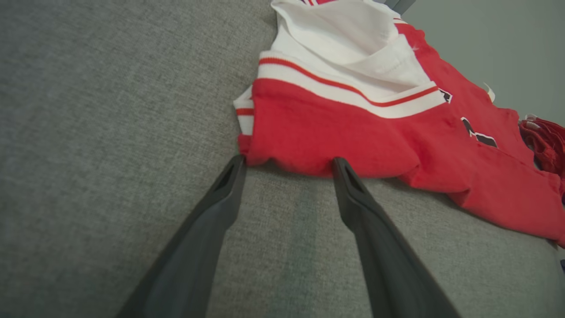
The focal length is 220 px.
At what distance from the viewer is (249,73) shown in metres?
0.122

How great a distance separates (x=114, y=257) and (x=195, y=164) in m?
0.042

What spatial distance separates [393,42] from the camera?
161 mm

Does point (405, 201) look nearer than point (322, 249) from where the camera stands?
No

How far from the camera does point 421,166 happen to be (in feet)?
0.500

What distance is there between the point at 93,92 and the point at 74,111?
1.0 cm

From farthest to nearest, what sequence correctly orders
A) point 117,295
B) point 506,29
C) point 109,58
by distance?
point 506,29 > point 109,58 > point 117,295

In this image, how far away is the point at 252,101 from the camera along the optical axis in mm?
116

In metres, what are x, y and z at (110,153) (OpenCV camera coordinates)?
(-0.065, 0.000, 0.079)

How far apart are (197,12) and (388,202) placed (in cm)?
16.0

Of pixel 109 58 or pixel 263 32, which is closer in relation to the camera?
pixel 109 58

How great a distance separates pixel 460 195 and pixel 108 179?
207 millimetres

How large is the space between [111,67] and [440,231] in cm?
20.9

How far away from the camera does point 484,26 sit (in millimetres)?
589

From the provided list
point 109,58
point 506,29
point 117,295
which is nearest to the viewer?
point 117,295

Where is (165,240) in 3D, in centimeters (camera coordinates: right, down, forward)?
(-4.3, 3.3, 7.9)

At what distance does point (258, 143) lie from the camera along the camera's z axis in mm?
103

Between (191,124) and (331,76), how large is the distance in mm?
97

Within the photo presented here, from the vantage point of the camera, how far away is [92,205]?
7.2cm

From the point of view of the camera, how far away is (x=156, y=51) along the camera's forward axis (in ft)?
0.333

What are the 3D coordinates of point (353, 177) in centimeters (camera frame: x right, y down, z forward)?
(3.1, 1.1, 9.4)

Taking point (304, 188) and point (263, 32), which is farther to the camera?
point (263, 32)

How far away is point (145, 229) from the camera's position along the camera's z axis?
0.077m
